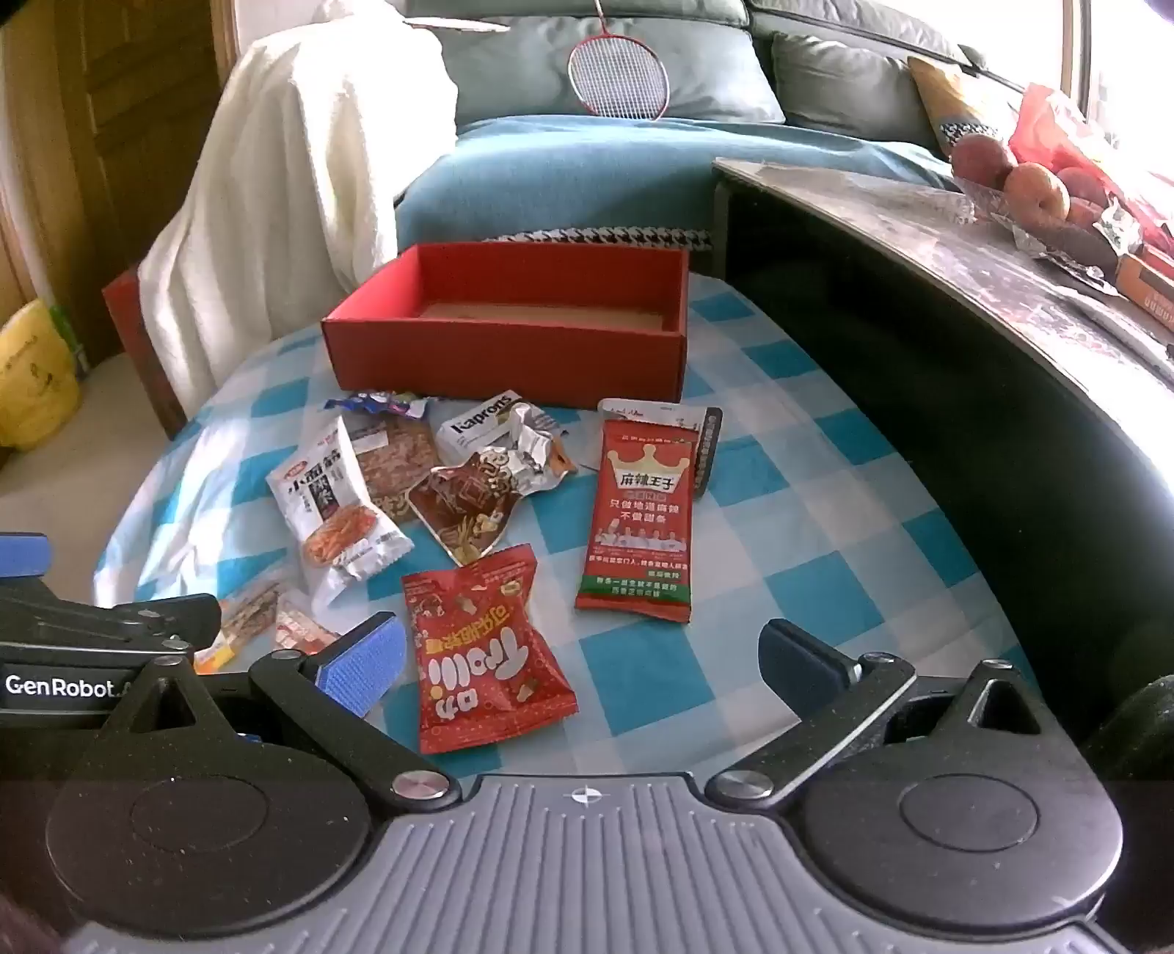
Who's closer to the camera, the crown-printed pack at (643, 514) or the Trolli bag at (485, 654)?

The Trolli bag.

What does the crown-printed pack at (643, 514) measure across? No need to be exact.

Around 6cm, I'd say.

